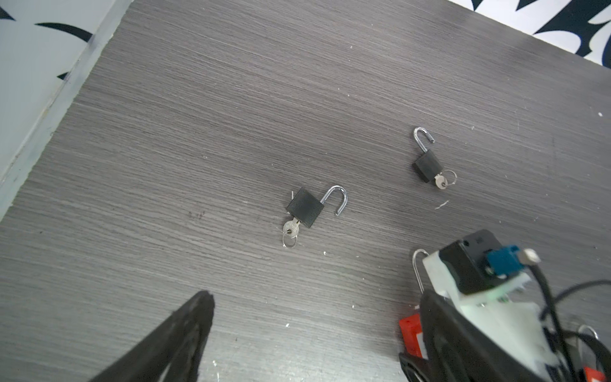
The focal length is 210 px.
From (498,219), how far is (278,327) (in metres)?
0.30

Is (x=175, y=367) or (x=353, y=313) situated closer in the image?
(x=175, y=367)

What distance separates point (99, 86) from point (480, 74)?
0.52m

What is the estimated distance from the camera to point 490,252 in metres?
0.14

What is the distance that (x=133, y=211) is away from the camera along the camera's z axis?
8.35 inches

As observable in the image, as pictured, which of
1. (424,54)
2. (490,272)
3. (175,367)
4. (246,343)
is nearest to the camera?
(175,367)

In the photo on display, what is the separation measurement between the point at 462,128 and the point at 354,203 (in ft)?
0.65

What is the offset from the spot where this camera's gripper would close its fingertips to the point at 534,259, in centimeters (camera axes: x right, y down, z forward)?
(12.4, -1.0, 2.4)

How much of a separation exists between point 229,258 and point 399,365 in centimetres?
20.1

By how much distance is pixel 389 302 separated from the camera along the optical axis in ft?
0.76

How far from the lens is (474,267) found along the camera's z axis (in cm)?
13.7

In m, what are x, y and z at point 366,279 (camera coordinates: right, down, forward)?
(0.058, 0.099, 0.232)

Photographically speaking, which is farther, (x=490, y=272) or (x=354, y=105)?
(x=354, y=105)

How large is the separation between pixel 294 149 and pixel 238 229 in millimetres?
105

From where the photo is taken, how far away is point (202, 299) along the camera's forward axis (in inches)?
3.50

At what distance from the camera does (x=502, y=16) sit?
38.8cm

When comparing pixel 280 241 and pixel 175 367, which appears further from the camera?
pixel 280 241

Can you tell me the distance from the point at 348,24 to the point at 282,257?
31.8 centimetres

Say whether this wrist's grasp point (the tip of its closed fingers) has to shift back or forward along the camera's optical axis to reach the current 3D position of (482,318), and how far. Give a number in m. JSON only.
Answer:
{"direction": "forward", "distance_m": 0.044}

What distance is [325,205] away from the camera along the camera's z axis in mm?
244

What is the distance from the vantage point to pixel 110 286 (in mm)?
194

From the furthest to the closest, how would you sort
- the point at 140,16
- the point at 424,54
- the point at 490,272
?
1. the point at 424,54
2. the point at 140,16
3. the point at 490,272

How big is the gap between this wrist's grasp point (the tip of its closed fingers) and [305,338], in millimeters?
148

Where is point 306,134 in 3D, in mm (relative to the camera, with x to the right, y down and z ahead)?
(-8, -55, 262)

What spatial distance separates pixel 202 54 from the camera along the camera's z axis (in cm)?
26.6

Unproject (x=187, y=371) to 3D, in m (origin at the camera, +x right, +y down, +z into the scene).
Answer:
(-0.047, 0.066, 0.080)

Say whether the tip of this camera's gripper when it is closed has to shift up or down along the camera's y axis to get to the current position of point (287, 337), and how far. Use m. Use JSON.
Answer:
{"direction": "down", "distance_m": 0.090}
